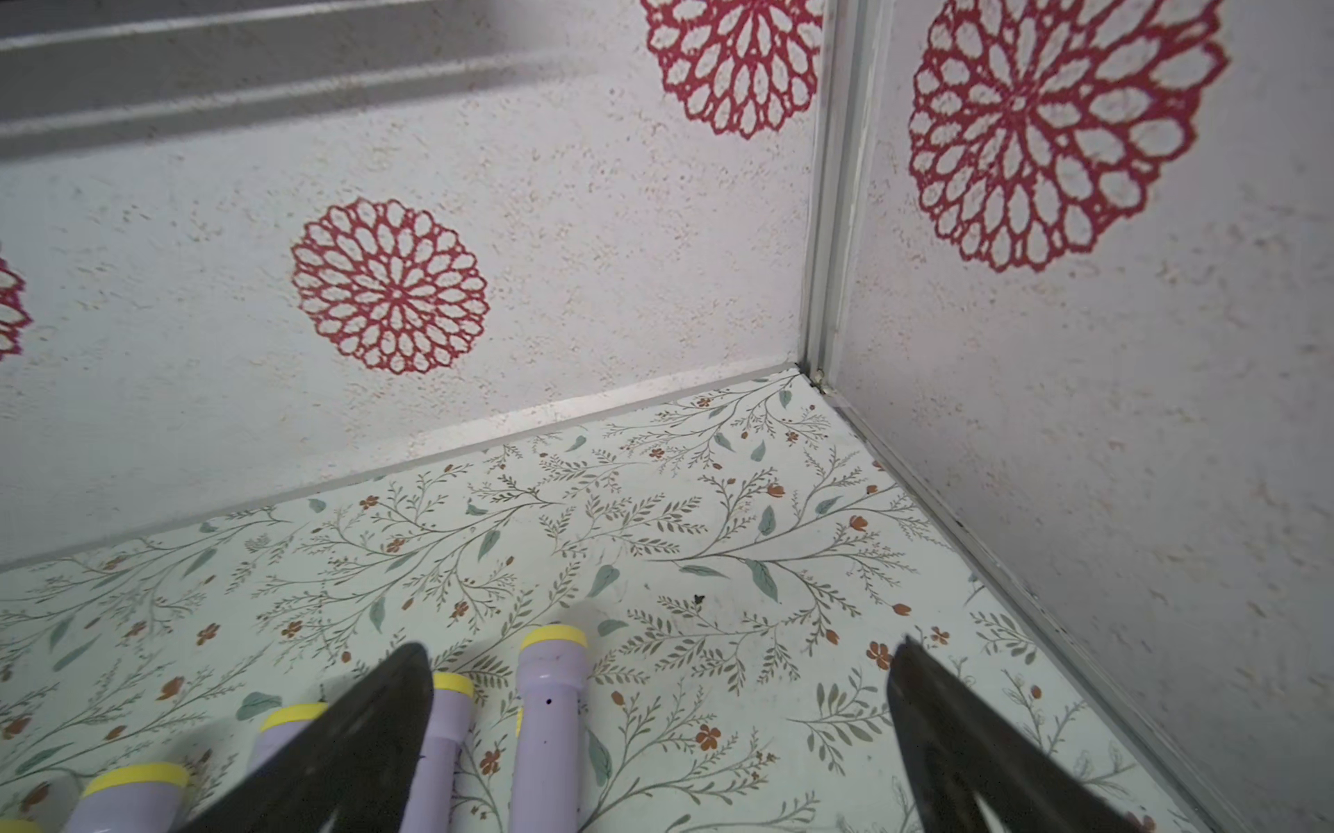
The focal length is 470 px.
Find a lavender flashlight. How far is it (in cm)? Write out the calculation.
Position in the image: (553, 652)
Edge pixels: (522, 728), (579, 731)
Span in pixels = sqrt((579 - 522)**2 + (731 - 728)**2) = 57 px
Actual span ~ 3.4 cm
Depth = focal length * actual span / span in pixels = 470 * 3.4 / 57 = 28.0 cm
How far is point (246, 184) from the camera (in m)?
0.384
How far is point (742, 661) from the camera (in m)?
0.326
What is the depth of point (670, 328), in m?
0.576
